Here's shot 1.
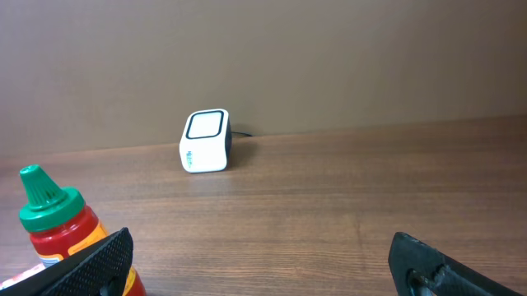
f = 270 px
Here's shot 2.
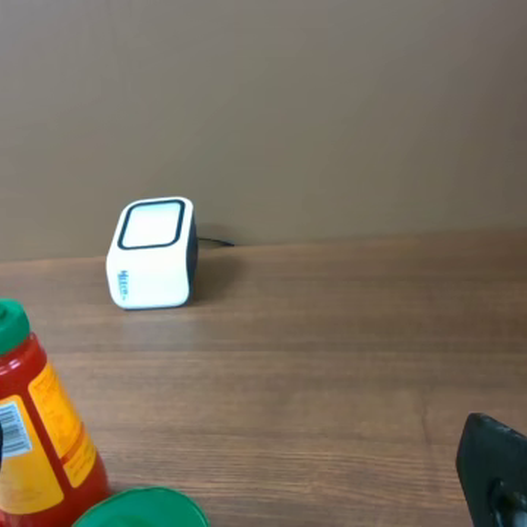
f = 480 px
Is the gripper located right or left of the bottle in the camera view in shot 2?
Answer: Right
